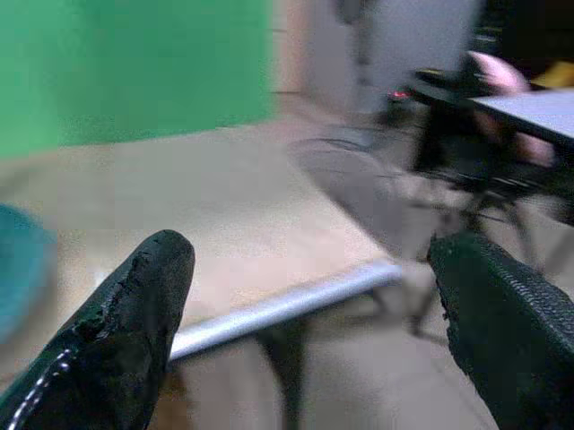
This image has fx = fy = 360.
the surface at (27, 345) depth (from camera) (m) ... 0.229
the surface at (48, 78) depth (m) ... 0.412
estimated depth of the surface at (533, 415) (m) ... 0.066
